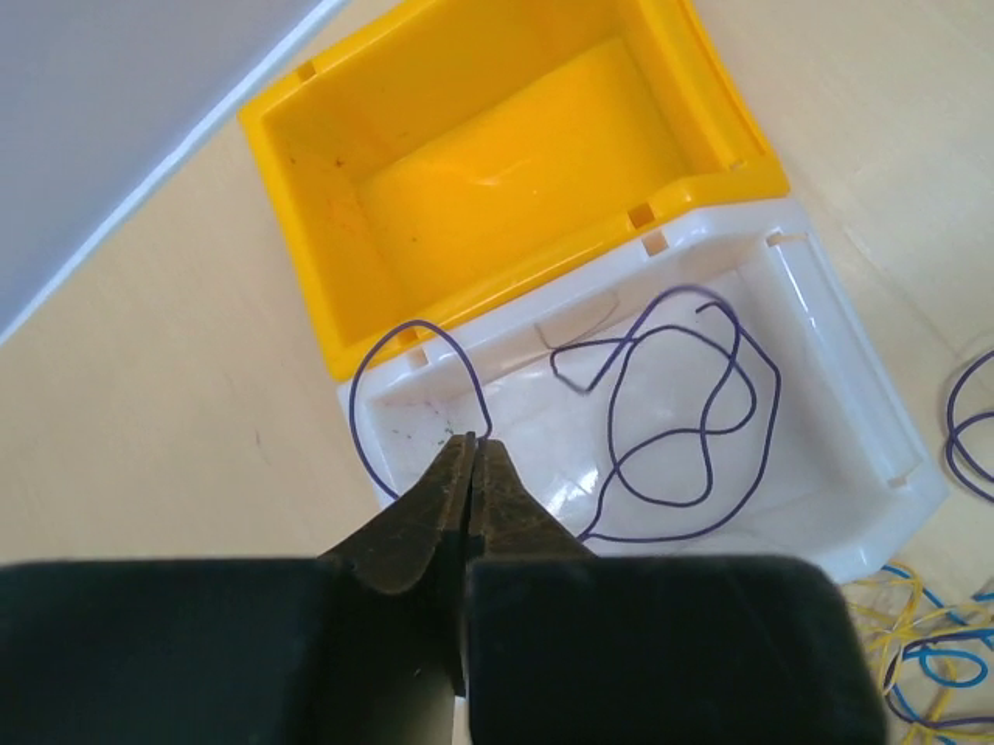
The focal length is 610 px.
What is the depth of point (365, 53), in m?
0.233
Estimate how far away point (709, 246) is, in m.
0.203
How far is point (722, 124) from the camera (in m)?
0.226
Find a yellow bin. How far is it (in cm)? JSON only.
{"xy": [474, 146], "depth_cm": 29.3}
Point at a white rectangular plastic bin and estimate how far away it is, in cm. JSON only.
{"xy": [850, 485], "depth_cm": 21.3}
